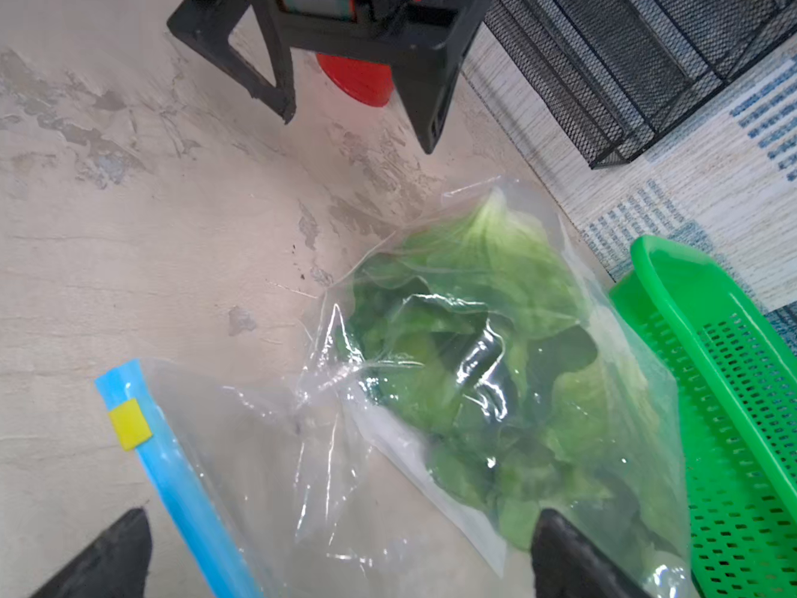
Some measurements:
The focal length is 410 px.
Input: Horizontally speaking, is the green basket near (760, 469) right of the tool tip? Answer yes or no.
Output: yes
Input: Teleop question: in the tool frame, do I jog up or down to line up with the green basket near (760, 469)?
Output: The gripper should go down.
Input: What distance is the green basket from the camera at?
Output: Roughly 27.5 cm from the viewpoint.
